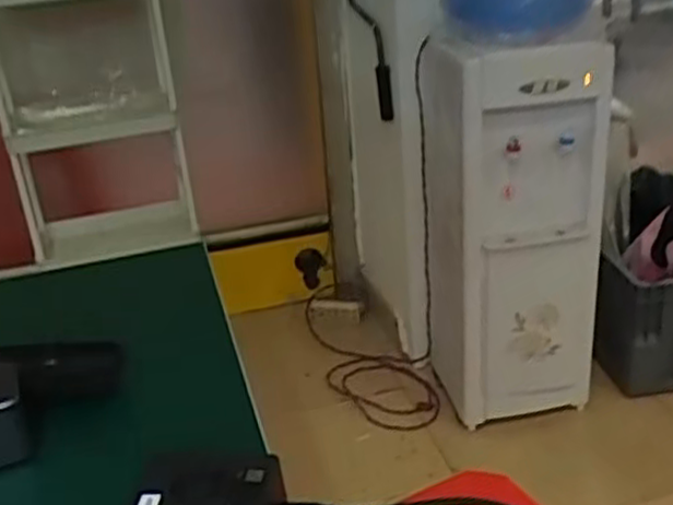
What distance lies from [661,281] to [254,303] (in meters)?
1.228

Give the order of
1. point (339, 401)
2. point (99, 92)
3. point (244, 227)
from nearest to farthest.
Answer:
1. point (99, 92)
2. point (339, 401)
3. point (244, 227)

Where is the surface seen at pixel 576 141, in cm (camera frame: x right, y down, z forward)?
(46.9, -21.7, 155.6)

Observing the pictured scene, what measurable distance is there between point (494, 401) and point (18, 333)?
120.5cm

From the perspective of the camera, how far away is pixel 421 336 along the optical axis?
215.3 centimetres

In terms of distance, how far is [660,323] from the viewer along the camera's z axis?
1829 mm

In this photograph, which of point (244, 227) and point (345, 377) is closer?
point (345, 377)

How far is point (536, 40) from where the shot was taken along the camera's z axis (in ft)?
4.970

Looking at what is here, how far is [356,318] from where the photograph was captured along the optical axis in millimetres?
2434

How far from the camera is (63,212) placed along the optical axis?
84.63 inches

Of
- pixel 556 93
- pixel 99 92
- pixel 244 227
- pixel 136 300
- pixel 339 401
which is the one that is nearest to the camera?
pixel 136 300

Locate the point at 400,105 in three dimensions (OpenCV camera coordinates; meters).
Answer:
(0.150, -0.344, 1.879)

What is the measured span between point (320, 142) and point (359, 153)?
0.180m

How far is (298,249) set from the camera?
101.17 inches

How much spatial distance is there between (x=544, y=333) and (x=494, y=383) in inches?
6.25

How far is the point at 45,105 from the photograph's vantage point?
69.76 inches

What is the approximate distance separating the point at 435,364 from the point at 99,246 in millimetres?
1024

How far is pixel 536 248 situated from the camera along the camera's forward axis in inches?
65.62

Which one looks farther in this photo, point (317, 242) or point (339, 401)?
point (317, 242)

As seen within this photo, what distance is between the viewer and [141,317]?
945 mm

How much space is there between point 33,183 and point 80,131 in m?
0.161

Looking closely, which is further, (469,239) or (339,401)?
(339,401)

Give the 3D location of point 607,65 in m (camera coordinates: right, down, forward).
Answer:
(0.537, -0.371, 1.570)
